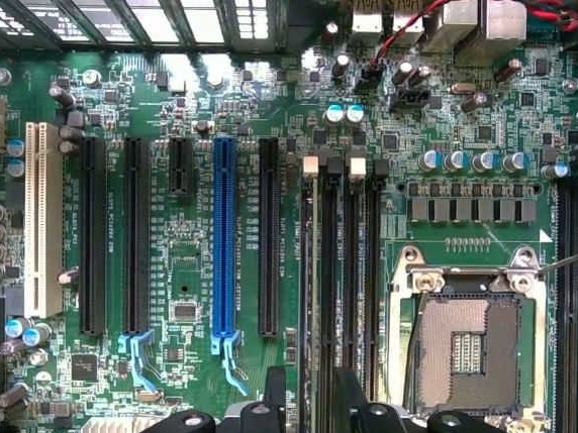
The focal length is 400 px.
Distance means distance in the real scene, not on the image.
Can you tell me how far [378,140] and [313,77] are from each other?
43 millimetres

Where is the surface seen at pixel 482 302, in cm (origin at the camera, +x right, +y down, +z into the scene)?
(9.2, 4.1, 18.9)

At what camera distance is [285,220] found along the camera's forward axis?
0.189m

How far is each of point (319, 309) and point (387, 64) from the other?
121mm

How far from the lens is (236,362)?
0.609ft

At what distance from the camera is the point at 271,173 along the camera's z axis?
183 mm

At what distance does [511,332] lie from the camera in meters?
0.190

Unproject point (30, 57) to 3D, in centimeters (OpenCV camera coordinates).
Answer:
(-12.2, -7.5, 18.6)

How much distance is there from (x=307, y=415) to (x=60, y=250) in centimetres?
13.9

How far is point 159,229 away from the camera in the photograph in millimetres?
186

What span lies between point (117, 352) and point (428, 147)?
178 millimetres

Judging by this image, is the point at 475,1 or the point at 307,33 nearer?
the point at 475,1

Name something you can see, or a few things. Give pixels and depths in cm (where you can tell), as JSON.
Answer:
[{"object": "ram", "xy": [312, 286]}, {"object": "bare CPU socket", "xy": [468, 347], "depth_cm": 18.9}]

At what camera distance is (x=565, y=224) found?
19.1cm

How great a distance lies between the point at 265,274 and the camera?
184mm

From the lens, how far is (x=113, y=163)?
187mm
